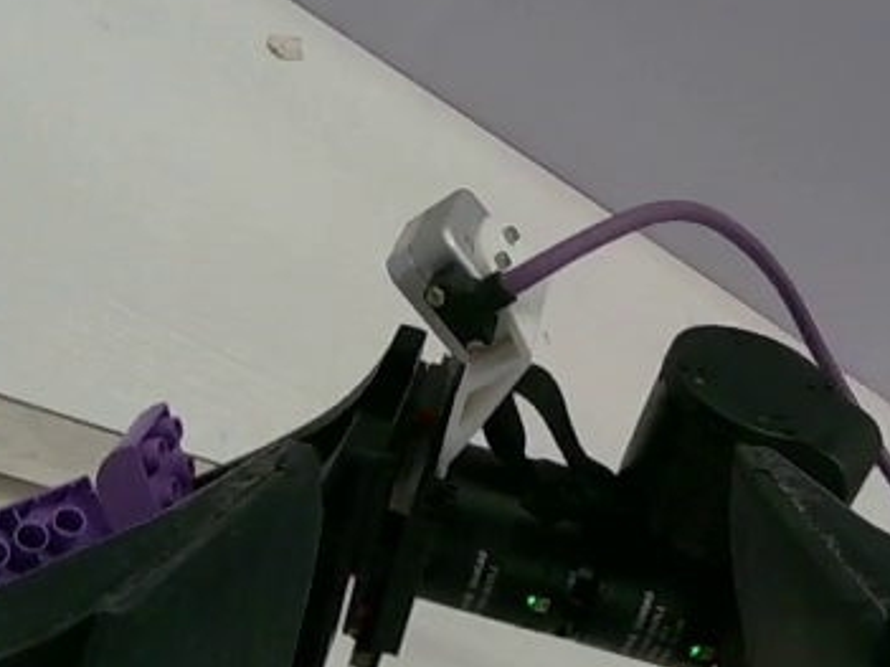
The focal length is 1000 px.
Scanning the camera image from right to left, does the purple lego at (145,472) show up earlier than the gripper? no
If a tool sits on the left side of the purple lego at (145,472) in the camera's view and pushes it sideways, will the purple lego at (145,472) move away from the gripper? no
